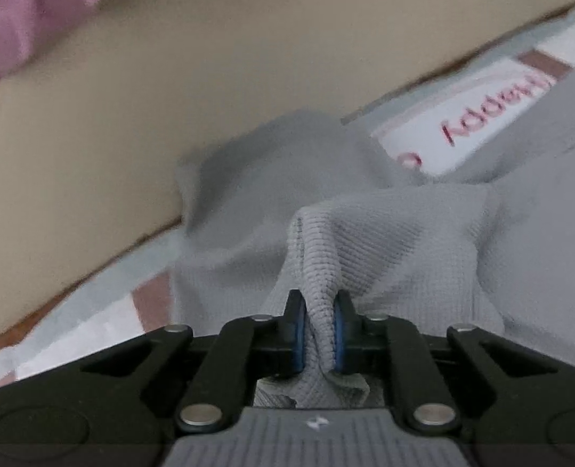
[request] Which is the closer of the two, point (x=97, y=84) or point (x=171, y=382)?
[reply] Closer: point (x=171, y=382)
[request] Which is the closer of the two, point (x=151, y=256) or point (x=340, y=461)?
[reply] Closer: point (x=340, y=461)
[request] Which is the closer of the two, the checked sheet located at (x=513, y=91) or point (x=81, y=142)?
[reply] Closer: point (x=81, y=142)
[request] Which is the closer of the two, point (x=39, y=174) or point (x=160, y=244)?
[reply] Closer: point (x=39, y=174)
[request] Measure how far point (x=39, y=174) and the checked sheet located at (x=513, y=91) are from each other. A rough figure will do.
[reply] Approximately 16 in.
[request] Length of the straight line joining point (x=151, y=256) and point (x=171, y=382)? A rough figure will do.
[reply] Around 9 in, point to point.
